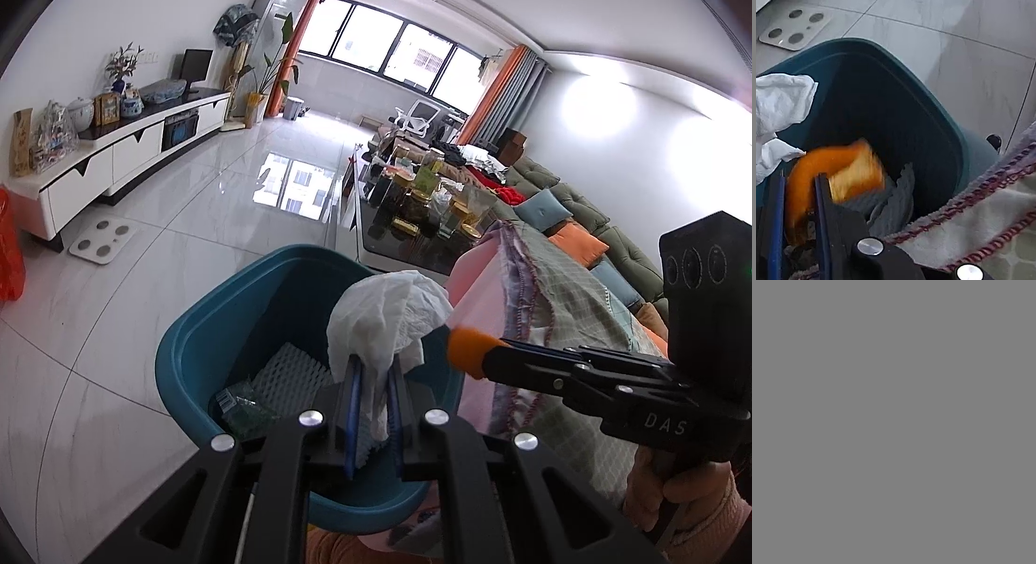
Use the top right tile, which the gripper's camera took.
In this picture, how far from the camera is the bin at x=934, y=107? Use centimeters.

22.2 centimeters

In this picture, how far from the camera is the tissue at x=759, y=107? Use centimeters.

15.8 centimeters

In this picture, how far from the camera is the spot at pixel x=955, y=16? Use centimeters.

132.3 centimeters

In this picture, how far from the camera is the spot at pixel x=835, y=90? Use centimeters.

30.4 centimeters

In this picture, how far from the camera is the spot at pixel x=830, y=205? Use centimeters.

10.1 centimeters

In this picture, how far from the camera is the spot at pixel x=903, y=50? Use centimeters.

123.6 centimeters

